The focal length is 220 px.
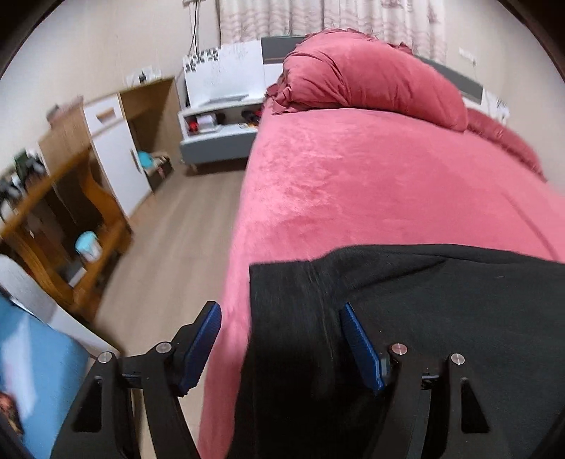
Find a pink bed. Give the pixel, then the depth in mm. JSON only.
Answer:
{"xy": [354, 177], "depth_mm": 276}

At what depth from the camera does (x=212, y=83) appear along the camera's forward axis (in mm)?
1110

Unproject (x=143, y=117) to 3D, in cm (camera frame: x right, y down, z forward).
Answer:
(-110.4, -102.6, 126.4)

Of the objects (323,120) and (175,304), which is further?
(175,304)

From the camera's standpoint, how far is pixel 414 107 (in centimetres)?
57.7

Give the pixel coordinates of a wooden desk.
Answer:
(63,211)

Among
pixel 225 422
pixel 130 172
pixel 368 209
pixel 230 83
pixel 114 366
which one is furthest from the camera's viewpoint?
pixel 230 83

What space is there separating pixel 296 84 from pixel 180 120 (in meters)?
0.939

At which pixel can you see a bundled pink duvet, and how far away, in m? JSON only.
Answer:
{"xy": [354, 81], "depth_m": 0.544}

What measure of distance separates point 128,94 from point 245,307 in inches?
56.89

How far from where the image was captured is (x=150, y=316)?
640 mm

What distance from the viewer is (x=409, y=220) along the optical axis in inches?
8.33

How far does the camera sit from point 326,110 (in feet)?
1.961

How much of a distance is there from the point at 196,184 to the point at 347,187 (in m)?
1.202

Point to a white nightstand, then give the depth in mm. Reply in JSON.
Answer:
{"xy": [218, 130], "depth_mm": 1185}

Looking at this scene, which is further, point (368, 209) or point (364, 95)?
point (364, 95)

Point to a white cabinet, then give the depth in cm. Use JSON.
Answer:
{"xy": [116, 150], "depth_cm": 75.5}

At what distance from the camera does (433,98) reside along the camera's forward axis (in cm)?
53.1

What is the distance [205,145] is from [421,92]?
1.145m

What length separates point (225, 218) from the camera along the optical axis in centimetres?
99.5

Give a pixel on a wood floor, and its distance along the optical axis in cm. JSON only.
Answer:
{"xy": [169, 247], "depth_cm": 88.0}

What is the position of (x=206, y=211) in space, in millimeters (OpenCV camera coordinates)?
(-377, -172, 1041)

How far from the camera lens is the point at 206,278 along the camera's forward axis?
2.481 ft
